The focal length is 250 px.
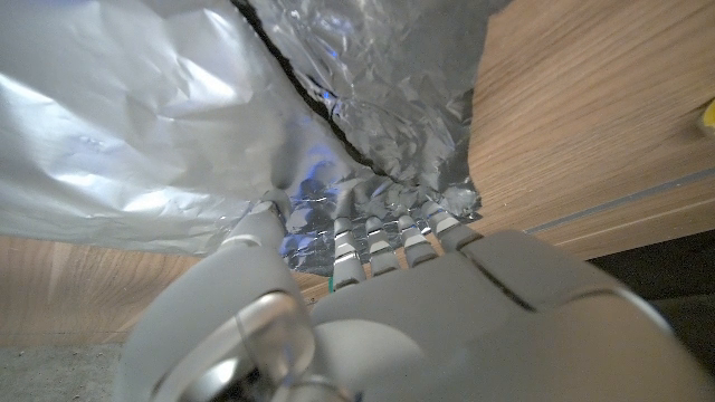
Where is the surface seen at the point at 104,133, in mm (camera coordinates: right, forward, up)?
(-102, 102, 28)

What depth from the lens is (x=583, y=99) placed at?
0.134 m

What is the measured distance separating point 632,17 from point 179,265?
34.9 centimetres

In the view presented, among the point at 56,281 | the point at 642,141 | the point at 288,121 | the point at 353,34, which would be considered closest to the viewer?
the point at 353,34

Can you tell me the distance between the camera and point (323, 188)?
0.140 m

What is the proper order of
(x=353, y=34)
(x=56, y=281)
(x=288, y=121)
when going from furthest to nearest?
1. (x=56, y=281)
2. (x=288, y=121)
3. (x=353, y=34)

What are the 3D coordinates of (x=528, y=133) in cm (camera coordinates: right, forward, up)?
(10.7, 15.1, 4.1)

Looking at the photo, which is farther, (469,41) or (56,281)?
(56,281)

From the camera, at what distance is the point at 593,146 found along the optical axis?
0.169 meters

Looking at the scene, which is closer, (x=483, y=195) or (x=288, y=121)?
(x=288, y=121)

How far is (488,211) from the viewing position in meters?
0.233

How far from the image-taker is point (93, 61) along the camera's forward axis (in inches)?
3.29

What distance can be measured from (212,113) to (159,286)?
29.6cm

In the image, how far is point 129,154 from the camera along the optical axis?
0.110 m

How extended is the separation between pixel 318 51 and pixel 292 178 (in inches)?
2.45

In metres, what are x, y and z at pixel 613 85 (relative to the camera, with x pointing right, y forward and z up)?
(0.135, 0.128, 0.058)

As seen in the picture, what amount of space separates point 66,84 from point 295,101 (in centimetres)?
7.9

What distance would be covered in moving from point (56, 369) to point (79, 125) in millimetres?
996

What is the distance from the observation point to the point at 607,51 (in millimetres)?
112

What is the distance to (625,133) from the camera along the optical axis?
16.0 cm

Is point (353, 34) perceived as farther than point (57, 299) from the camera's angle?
No

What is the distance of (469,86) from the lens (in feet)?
0.343

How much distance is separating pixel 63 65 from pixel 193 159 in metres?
0.046
